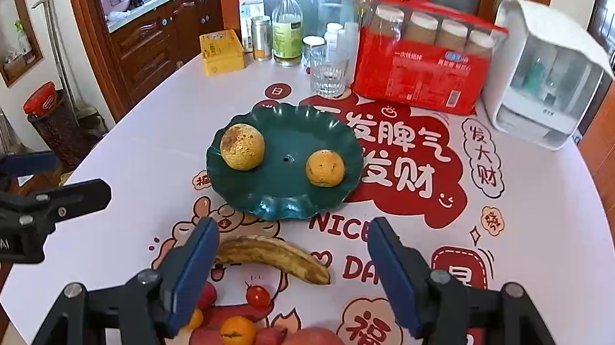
Which would be more likely to stick out past the edges of a small coaster if placed on it, the orange @ (238, 331) or the round yellow-orange fruit @ (242, 142)?
Answer:
the round yellow-orange fruit
Applying a synthetic depth-of-field filter focused right near the lens, which would lose less detail, the orange @ (238, 331) or the round yellow-orange fruit @ (242, 142)?
Answer:
the orange
Would the gripper need to open less wide for the orange @ (238, 331) than for the round yellow-orange fruit @ (242, 142)?
Answer:
yes
